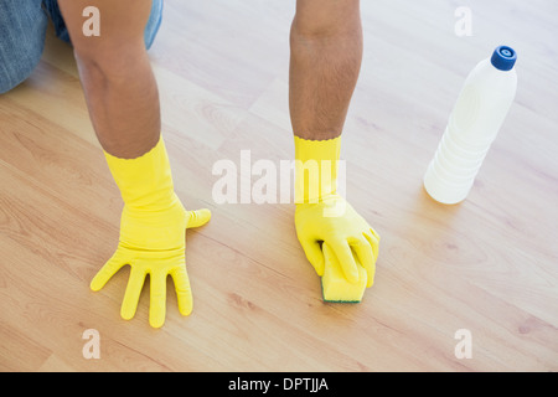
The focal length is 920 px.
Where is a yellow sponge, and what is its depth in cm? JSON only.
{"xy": [339, 281], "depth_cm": 123.7}
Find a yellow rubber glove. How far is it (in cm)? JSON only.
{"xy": [150, 235], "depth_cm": 126.2}
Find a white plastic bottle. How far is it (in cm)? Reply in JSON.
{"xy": [473, 127], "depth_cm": 128.2}
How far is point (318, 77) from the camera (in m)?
1.189
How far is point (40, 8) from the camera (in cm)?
144.5
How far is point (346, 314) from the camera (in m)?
1.263
